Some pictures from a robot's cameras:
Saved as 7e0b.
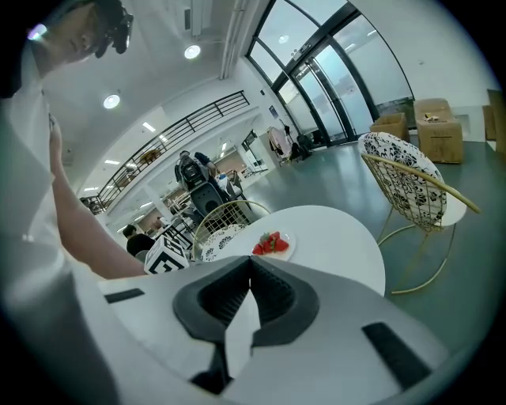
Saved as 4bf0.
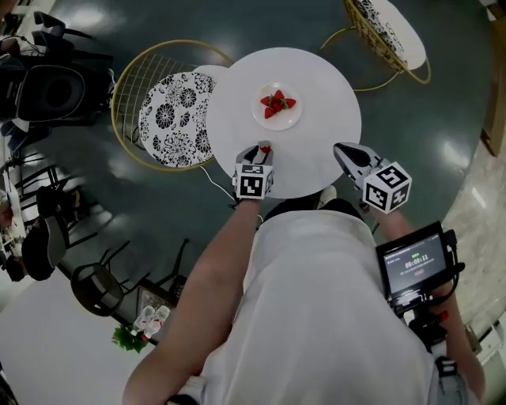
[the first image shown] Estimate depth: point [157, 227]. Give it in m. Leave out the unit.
2.07
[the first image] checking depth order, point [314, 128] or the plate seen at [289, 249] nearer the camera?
plate seen at [289, 249]
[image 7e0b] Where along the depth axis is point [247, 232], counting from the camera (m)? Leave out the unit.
0.49
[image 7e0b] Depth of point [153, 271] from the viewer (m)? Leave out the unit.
0.16
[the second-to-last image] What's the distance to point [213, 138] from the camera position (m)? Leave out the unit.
4.13
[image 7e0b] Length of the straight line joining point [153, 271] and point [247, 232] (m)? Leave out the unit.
0.36
